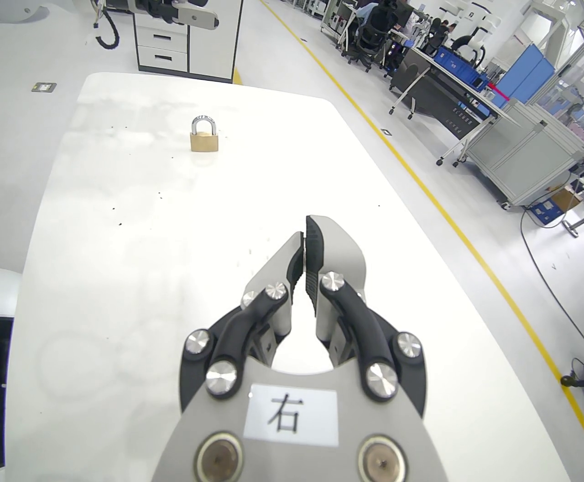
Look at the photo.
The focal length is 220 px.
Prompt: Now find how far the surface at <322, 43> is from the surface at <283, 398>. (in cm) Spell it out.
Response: Five hundred forty centimetres

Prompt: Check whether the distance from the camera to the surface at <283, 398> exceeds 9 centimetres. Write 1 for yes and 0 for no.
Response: 0

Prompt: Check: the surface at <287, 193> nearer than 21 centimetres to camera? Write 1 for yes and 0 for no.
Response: 0

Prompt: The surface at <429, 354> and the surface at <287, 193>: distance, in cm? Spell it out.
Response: Thirty-two centimetres

